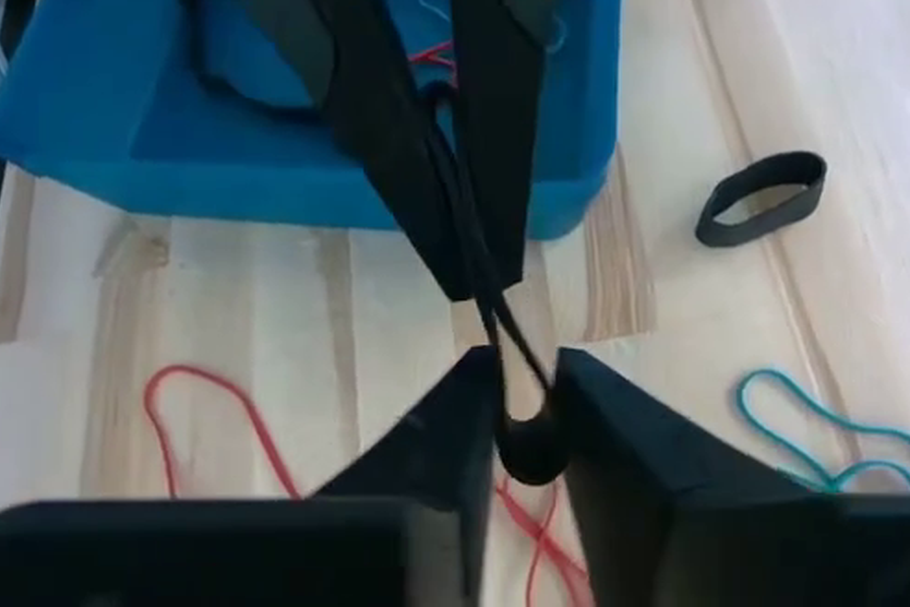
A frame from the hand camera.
[request] How far must the end effector travel sideways and vertically to aim directly at the bin at (133,131)? Measure in mm. Positive means right and up.
[reply] [-191, 17]
[request] The bin at (133,131): still ahead of the fingertips after they advance 100 millimeters in the direction they face?
[reply] Yes.
